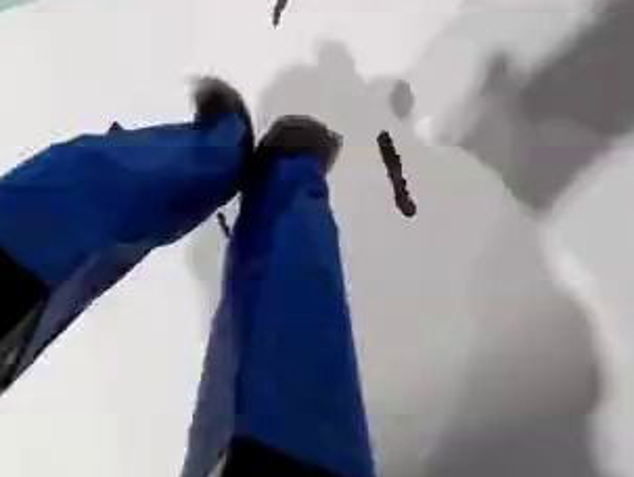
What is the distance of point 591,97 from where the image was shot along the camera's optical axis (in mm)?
176

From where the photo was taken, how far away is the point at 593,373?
0.183 metres

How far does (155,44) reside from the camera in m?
0.208

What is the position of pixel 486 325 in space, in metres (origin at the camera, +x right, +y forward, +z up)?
(0.031, 0.190, -0.016)

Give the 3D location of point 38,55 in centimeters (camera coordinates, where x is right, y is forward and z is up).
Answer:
(-6.1, 22.1, 4.0)

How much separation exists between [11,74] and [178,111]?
0.045 m

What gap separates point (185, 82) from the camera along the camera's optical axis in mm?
206

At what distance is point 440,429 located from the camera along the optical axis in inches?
7.79

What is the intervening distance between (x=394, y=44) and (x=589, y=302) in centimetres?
5.7

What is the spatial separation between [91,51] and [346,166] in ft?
0.205

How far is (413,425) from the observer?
0.657 ft

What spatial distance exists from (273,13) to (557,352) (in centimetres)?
8.2

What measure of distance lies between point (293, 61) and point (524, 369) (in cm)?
7.1

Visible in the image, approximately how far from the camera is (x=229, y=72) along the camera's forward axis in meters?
0.202

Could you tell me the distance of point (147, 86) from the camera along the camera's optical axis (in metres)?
0.210

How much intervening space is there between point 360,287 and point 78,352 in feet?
0.236

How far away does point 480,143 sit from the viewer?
18.5cm

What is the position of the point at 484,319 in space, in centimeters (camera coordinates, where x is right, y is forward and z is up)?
(3.0, 19.0, -1.5)
